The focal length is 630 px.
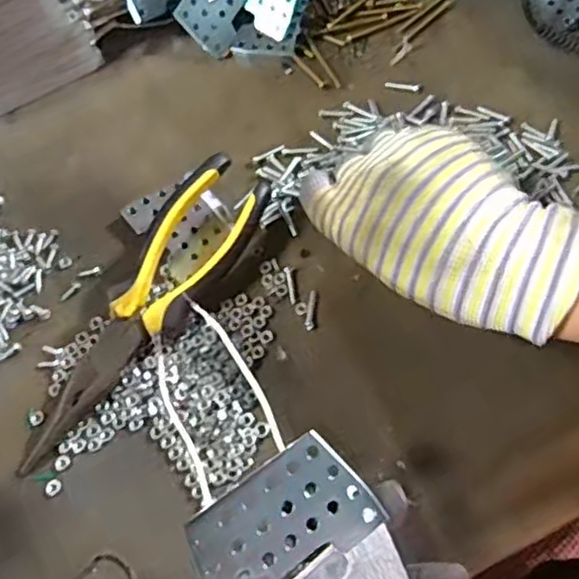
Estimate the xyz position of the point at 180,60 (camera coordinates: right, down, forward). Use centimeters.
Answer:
(-7.8, -16.5, 44.8)

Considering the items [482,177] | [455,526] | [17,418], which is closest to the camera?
[482,177]

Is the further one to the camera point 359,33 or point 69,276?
point 359,33

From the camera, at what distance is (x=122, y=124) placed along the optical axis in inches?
16.90

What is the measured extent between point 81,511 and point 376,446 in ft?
0.500

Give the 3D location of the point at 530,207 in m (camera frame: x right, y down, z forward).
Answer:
(0.107, -0.036, 0.274)

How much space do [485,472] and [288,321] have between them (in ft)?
0.424

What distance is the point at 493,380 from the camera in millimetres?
336

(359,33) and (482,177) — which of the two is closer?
(482,177)

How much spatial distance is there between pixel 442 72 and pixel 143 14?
21.2 centimetres

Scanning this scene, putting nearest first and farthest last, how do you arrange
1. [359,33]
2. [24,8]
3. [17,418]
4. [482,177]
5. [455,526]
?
[482,177], [455,526], [17,418], [24,8], [359,33]

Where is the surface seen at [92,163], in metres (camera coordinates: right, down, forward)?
(-0.129, -0.083, 0.416)

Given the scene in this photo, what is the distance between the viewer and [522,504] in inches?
12.19

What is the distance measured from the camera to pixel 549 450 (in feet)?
1.044

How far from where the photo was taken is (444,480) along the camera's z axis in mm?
317

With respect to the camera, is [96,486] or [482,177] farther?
[96,486]

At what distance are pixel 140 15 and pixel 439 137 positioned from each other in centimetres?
25.6

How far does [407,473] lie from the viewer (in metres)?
0.319

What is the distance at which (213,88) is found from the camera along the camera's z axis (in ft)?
1.419

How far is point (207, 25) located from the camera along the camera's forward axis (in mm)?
438

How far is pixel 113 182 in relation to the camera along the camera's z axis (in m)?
0.409

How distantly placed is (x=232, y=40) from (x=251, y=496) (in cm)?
32.2

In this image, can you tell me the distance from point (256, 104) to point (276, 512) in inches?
10.83
